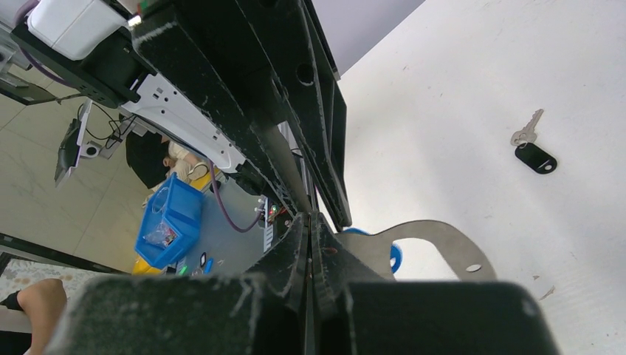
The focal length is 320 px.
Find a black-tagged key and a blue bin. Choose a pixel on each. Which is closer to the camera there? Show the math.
Black-tagged key: pixel (535, 158), depth ≈ 34.6 cm
Blue bin: pixel (175, 203), depth ≈ 89.9 cm
Compare the depths: 34.6 < 89.9
Closer to the camera: black-tagged key
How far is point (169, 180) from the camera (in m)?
0.969
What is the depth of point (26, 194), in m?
2.252
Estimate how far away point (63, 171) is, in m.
0.766
